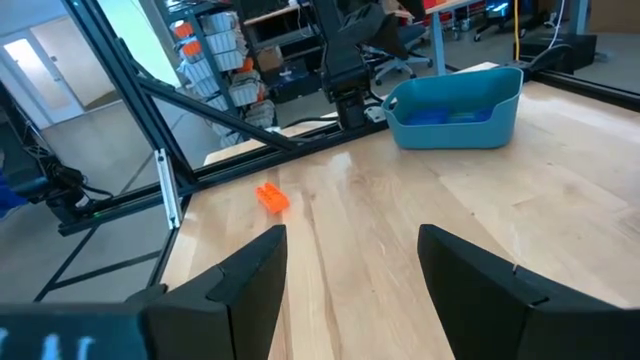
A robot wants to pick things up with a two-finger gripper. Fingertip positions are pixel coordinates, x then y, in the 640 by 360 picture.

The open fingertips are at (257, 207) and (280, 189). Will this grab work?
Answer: Yes

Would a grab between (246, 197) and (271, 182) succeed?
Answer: No

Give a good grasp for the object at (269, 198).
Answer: [[258, 208], [285, 192]]

